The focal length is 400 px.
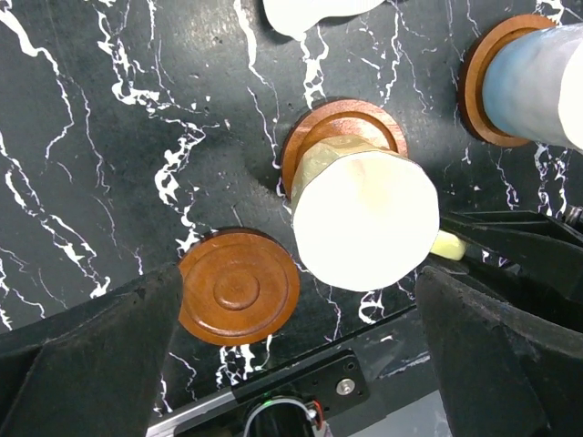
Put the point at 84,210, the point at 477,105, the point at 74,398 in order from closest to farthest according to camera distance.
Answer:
the point at 74,398 → the point at 84,210 → the point at 477,105

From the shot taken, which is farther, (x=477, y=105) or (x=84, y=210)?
(x=477, y=105)

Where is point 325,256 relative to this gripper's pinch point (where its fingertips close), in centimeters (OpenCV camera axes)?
(1.7, 0.2, 7.6)

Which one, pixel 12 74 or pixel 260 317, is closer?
pixel 12 74

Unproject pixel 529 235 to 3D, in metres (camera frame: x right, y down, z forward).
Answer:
(0.124, 0.009, 0.200)

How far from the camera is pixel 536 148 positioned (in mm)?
373

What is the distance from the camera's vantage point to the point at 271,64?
29.9 centimetres

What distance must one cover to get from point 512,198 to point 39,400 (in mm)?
415

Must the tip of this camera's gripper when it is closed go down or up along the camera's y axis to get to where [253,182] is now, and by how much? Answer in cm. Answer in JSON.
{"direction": "up", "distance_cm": 4.9}

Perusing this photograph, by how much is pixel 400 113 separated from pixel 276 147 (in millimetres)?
110

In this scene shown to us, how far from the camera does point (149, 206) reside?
0.31 metres

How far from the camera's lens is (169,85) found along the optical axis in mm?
289

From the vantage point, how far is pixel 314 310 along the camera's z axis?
0.38m

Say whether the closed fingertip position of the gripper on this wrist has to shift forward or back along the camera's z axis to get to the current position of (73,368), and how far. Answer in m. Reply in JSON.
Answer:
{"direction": "back", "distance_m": 0.069}

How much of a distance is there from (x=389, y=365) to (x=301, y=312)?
12.9cm

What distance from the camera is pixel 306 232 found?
220mm

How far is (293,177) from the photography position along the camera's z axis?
0.999 feet

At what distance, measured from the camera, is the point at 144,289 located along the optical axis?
0.379 ft

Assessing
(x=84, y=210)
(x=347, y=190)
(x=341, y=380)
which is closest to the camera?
(x=347, y=190)

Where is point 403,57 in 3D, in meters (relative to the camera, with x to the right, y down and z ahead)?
(0.091, -0.131, 0.318)

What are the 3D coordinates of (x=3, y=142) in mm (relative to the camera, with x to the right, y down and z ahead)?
(-201, -53, 278)

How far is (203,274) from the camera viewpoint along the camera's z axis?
0.33m

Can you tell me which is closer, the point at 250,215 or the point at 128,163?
the point at 128,163

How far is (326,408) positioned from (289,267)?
0.18 metres

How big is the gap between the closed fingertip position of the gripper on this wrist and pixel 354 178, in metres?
0.08

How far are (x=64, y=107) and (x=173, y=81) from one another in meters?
0.08

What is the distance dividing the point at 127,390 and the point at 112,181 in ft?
0.76
